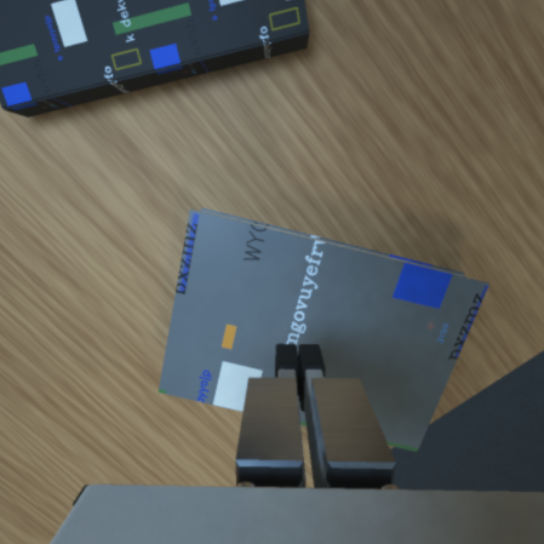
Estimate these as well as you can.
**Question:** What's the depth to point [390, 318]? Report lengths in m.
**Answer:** Depth: 0.200 m.

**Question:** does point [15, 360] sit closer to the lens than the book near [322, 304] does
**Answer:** Nope.

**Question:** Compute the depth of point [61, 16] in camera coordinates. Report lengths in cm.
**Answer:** 17.7 cm.

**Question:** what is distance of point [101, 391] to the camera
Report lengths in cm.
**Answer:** That's 25.0 cm.

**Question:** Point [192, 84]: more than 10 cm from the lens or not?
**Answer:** Yep.

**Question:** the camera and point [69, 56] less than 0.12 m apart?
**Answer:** Nope.

